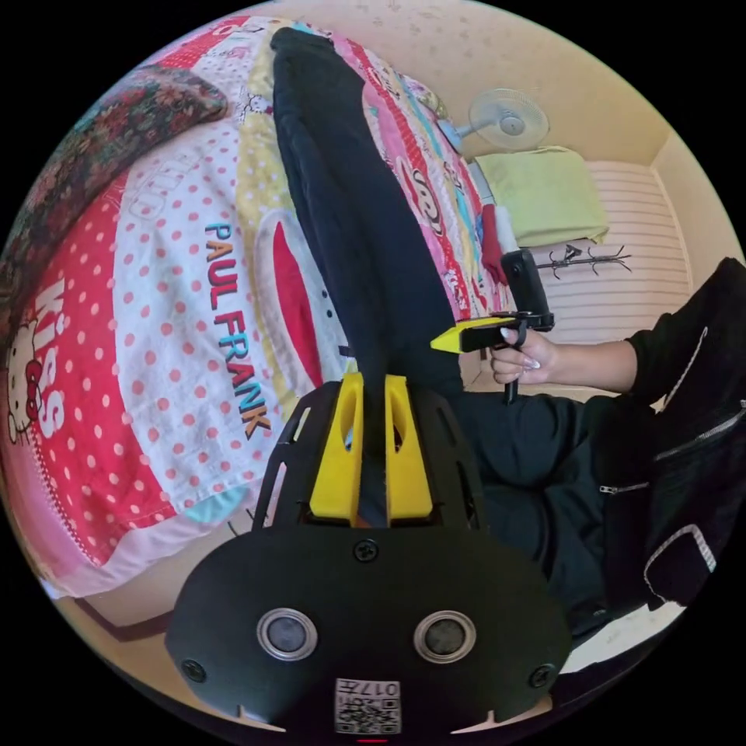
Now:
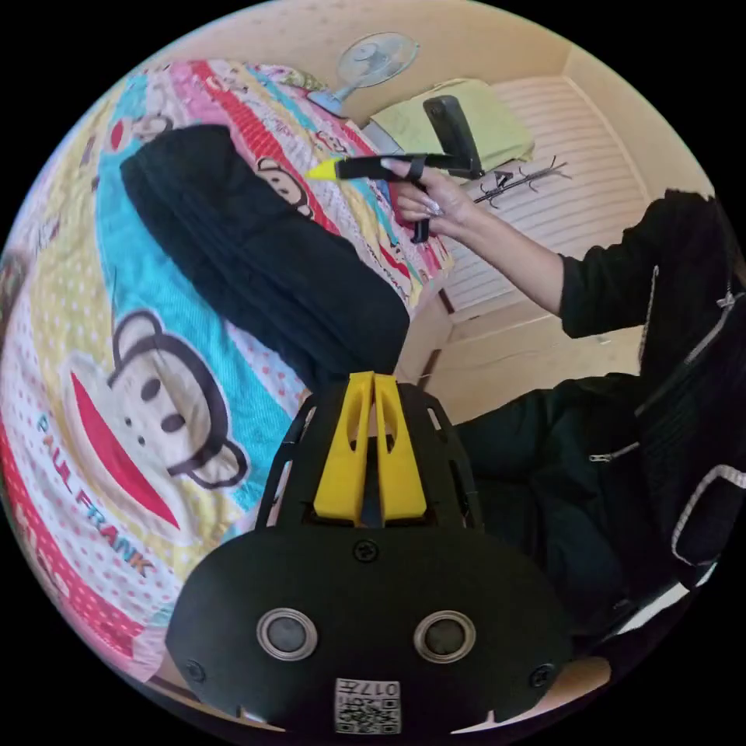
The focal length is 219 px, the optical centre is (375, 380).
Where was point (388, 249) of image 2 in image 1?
[476, 282]
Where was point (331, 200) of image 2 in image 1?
[451, 226]
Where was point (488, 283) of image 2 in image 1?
hidden
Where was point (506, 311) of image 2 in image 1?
hidden
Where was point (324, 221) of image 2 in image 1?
[447, 241]
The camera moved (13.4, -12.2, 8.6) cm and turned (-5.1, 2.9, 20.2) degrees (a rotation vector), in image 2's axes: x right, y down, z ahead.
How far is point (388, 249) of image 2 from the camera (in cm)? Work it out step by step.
In image 1: (476, 282)
Lens distortion: too large to triangulate
Estimated depth ~ 57.1 cm
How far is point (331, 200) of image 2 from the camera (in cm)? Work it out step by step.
In image 1: (451, 226)
Lens distortion: too large to triangulate
Estimated depth ~ 44.4 cm
